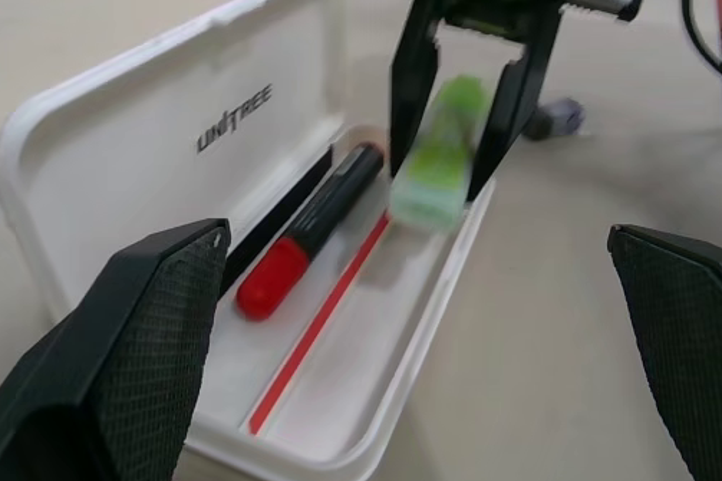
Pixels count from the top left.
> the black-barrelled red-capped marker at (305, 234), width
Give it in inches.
0.7 inches.
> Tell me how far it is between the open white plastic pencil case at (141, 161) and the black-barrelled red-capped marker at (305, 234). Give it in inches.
3.1 inches.
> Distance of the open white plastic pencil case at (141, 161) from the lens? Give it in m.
0.182 meters.
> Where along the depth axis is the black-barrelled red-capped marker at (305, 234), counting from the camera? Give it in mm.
240 millimeters.
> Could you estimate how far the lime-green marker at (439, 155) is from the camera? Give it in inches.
8.9 inches.
